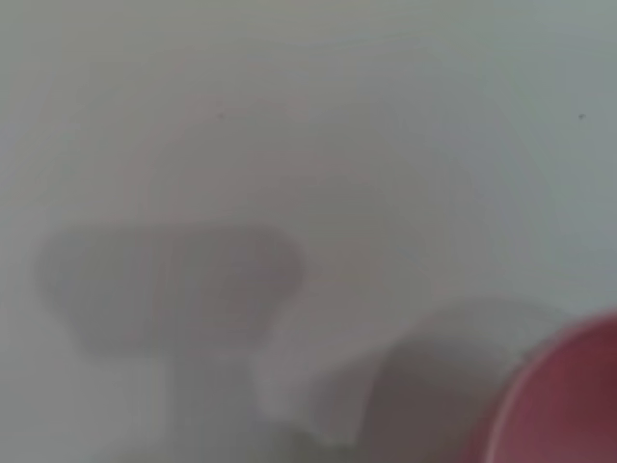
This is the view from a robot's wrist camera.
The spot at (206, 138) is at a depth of 27 centimeters.
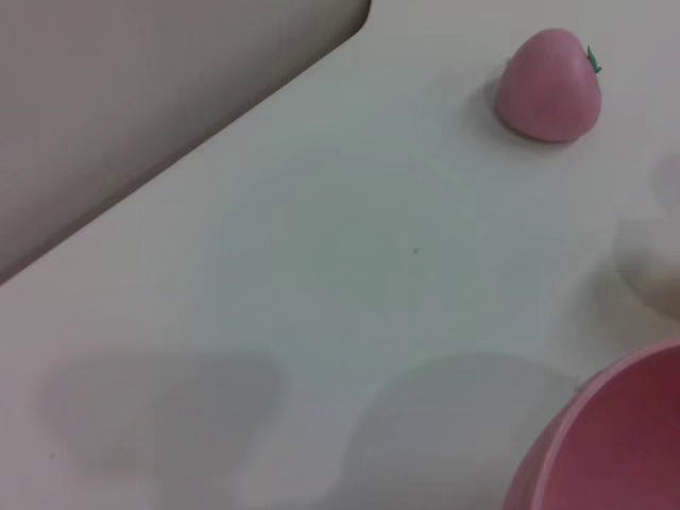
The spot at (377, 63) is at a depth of 43 centimeters.
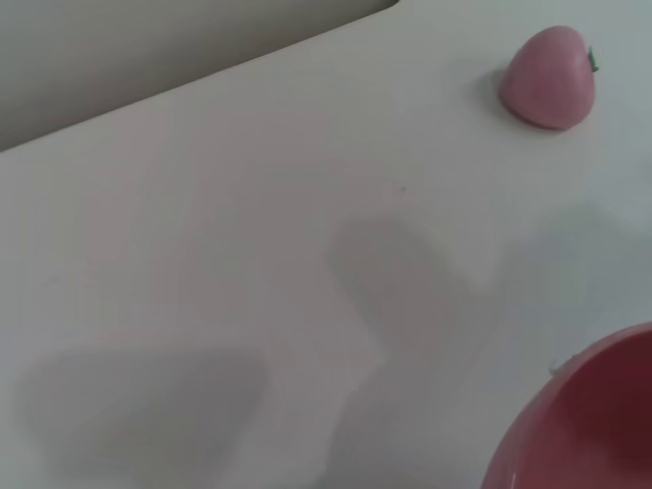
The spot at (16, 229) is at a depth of 32 centimeters.
